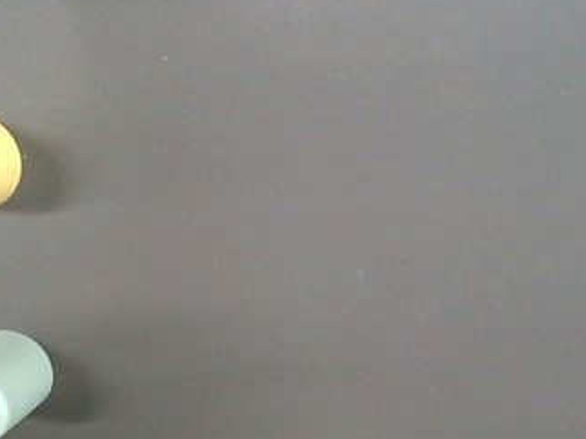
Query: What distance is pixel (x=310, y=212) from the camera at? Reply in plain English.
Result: I'd say 57.4 centimetres.
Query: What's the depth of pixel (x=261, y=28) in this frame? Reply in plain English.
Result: Roughly 54.8 centimetres.
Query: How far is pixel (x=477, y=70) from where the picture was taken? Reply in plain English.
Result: 56.4 centimetres.
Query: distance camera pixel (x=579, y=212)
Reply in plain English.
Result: 58.8 centimetres or so.
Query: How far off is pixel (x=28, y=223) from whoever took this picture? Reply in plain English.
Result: Somewhere near 56.1 centimetres.
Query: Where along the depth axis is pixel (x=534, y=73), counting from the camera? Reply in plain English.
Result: The camera is 56.7 centimetres from pixel (x=534, y=73).
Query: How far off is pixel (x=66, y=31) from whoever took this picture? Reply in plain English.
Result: It's about 53.9 centimetres away.
